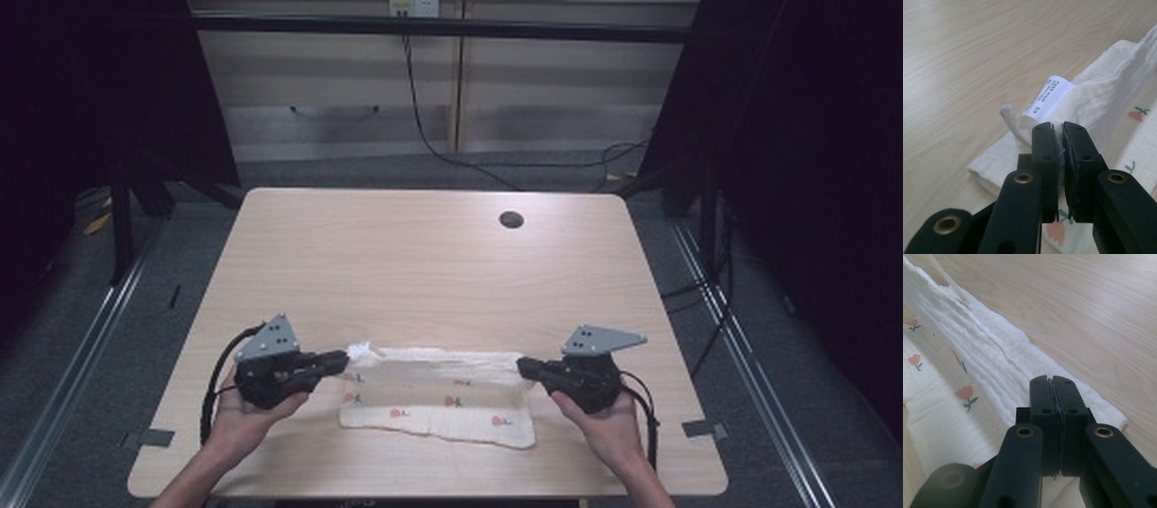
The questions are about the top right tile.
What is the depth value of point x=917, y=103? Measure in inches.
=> 9.7 in.
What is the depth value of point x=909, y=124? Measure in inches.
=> 8.9 in.
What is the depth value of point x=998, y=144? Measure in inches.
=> 8.4 in.
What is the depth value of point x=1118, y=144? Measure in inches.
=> 8.7 in.
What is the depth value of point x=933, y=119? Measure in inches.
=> 9.1 in.
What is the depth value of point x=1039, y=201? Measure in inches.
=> 2.5 in.
